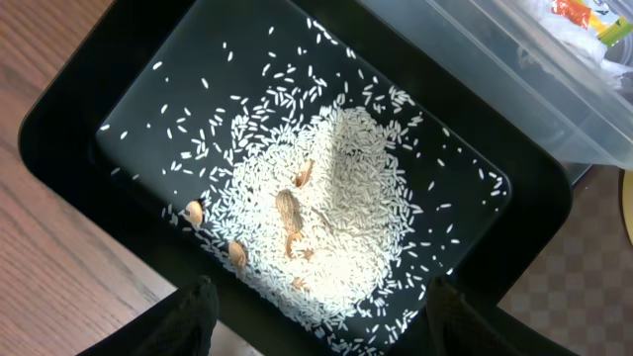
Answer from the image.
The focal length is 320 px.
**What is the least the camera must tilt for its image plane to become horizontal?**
roughly 3 deg

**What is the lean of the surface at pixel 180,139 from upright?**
roughly 88 deg

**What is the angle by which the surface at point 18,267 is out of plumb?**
roughly 90 deg

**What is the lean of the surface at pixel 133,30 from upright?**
roughly 10 deg

